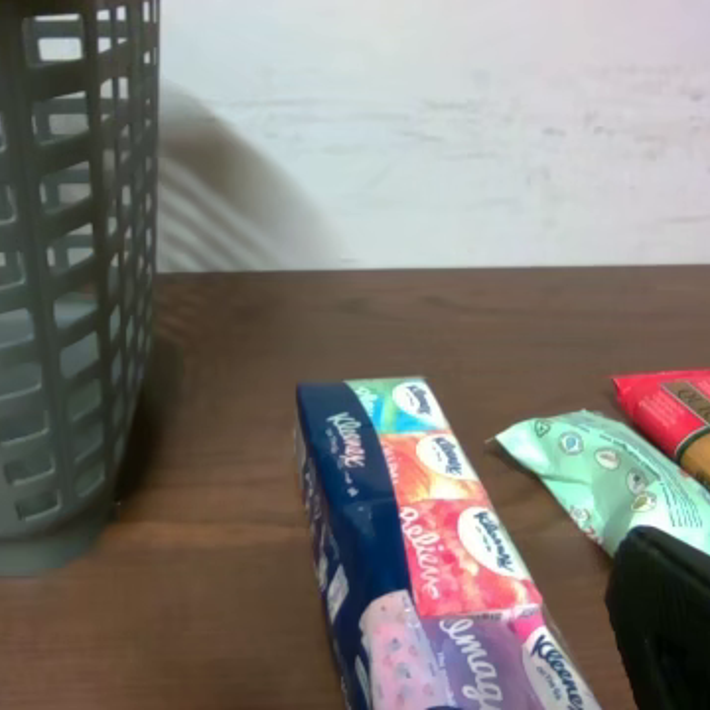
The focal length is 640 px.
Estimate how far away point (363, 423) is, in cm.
32.0
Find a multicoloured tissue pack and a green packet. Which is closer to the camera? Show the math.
Multicoloured tissue pack: at (442, 639), depth ≈ 20.9 cm
Green packet: at (622, 490), depth ≈ 30.8 cm
Depths: 20.9 < 30.8
Answer: multicoloured tissue pack
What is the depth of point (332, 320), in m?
0.54
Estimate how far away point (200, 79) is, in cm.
53.9
